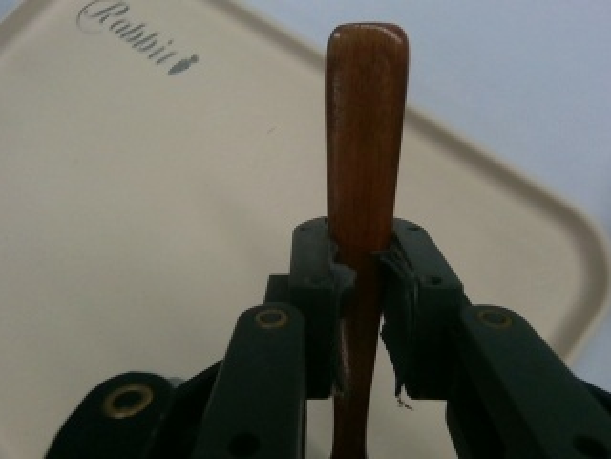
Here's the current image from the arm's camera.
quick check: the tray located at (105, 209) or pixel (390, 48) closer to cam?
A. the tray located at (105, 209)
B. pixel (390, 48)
B. pixel (390, 48)

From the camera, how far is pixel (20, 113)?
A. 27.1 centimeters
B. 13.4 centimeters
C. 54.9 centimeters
A. 27.1 centimeters

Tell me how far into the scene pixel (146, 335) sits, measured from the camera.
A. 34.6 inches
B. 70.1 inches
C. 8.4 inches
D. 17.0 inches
C. 8.4 inches

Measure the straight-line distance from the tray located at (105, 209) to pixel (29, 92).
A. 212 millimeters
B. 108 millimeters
B. 108 millimeters

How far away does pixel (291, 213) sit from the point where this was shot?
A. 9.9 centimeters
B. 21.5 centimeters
B. 21.5 centimeters

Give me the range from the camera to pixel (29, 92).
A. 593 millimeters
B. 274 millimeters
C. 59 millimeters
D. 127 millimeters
B. 274 millimeters

